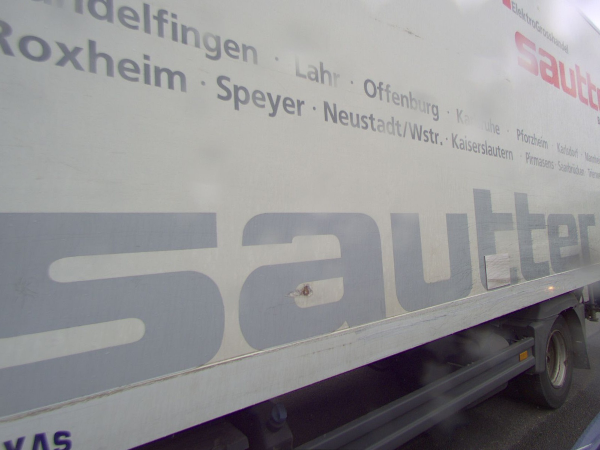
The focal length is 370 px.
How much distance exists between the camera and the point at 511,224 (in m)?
2.40

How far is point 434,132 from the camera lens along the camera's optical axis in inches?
67.1

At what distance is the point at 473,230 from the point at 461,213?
377 millimetres

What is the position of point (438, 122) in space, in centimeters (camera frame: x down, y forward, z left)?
(-46, 168, -64)

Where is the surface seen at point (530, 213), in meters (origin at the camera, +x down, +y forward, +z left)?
(-0.07, 2.52, -1.62)

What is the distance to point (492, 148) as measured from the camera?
89.4 inches

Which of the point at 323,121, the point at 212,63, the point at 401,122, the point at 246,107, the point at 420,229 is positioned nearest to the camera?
the point at 212,63

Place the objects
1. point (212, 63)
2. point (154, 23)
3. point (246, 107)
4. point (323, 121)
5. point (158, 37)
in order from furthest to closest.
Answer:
point (323, 121), point (246, 107), point (212, 63), point (158, 37), point (154, 23)

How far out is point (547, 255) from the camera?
268cm

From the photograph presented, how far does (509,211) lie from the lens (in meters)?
2.41

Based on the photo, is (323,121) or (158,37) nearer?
(158,37)

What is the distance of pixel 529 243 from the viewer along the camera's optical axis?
2497mm

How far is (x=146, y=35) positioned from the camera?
3.34 feet

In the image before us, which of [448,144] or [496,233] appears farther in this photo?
[496,233]

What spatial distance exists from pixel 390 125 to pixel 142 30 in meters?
1.05

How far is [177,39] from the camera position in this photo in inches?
45.4

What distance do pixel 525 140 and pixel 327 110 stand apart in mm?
1857

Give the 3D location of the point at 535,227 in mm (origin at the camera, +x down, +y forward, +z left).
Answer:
(17, 2565, -1682)

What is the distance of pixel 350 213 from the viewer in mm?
1971

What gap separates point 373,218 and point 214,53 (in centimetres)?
115

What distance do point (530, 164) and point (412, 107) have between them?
148cm

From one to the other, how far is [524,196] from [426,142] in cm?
125
